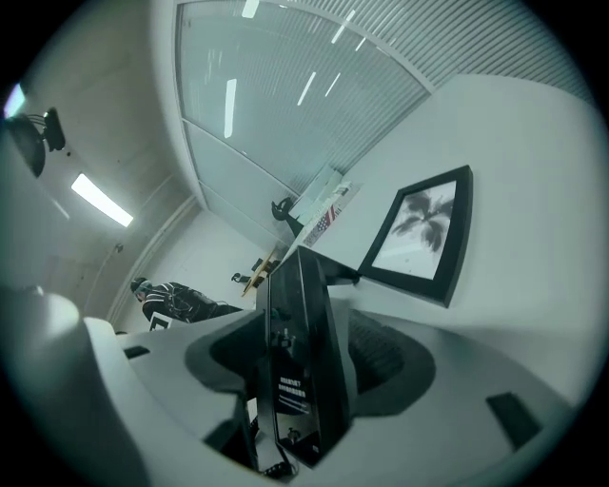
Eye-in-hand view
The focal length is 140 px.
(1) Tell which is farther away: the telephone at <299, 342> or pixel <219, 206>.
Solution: pixel <219, 206>
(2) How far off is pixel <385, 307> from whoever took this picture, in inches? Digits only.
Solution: 5.0
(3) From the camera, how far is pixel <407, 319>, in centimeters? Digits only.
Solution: 9.9
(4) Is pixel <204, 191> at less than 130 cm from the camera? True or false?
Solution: false
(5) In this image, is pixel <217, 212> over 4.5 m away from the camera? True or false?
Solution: false
